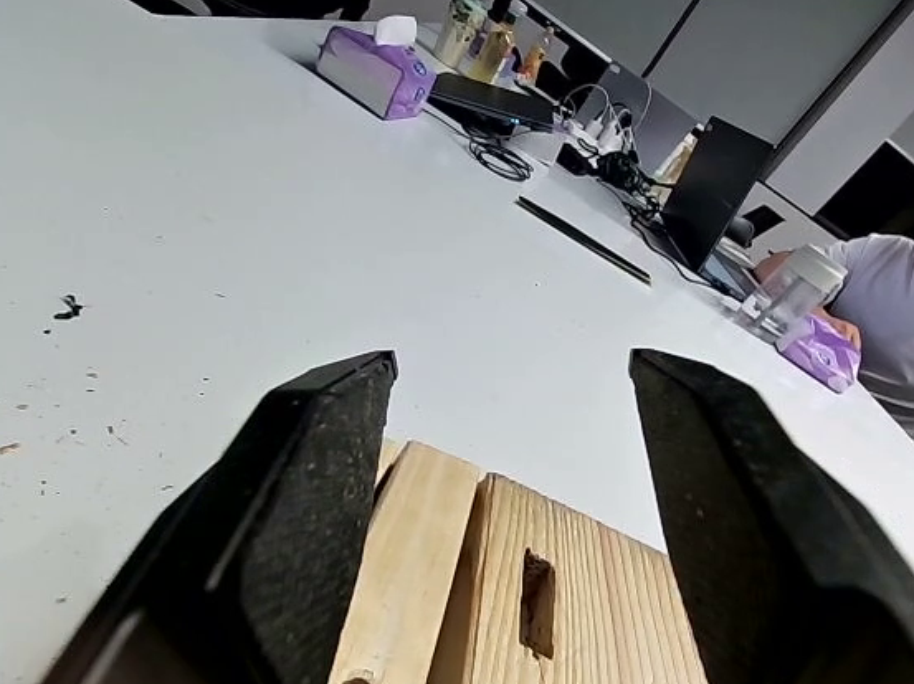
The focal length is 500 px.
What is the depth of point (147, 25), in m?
0.406
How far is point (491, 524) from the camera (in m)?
0.189
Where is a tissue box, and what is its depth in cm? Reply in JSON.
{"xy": [389, 80], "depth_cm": 54.1}
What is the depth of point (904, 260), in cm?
110.8
